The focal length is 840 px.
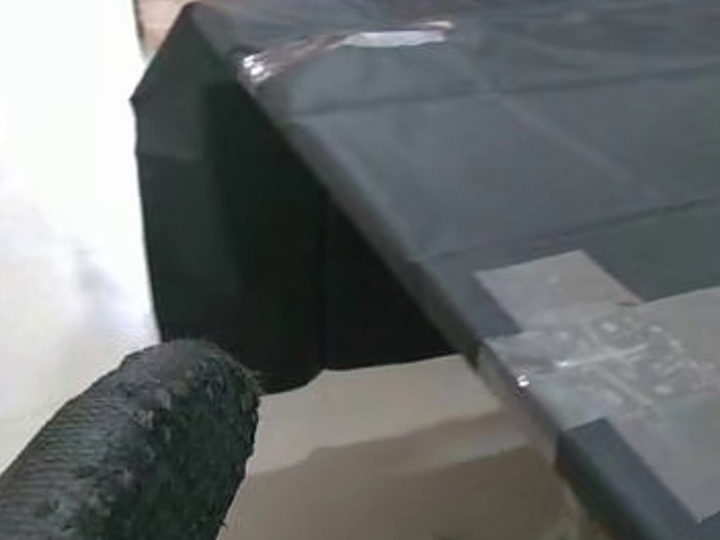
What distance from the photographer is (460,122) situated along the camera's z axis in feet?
1.66

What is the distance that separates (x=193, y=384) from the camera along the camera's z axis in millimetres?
89

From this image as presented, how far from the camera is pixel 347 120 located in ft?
1.69

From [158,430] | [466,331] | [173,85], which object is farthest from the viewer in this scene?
[173,85]

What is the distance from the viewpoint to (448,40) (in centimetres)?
65.8

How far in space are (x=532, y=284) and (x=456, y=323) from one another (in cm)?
3.9

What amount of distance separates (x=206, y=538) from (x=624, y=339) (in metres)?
0.25

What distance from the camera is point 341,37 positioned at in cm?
65.9

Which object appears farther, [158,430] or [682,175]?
[682,175]

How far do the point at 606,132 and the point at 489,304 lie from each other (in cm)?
20.2

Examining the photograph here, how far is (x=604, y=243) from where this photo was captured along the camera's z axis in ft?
1.23

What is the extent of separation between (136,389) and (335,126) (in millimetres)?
436

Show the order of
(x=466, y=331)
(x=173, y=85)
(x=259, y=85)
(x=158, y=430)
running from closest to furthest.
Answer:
(x=158, y=430)
(x=466, y=331)
(x=259, y=85)
(x=173, y=85)

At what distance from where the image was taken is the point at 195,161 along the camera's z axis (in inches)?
34.69

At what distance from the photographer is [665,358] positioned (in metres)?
0.30

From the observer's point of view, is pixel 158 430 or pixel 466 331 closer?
pixel 158 430

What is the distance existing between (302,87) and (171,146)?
1.138 feet

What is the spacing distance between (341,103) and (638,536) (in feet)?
1.21

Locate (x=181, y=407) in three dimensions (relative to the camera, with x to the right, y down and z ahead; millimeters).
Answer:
(-18, 14, 85)

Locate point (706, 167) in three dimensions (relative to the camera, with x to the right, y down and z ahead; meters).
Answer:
(0.192, -0.056, 0.443)

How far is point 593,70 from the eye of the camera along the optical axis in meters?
0.59

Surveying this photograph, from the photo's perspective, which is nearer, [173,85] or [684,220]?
[684,220]

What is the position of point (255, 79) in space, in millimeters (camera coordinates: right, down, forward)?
(-73, -137, 616)
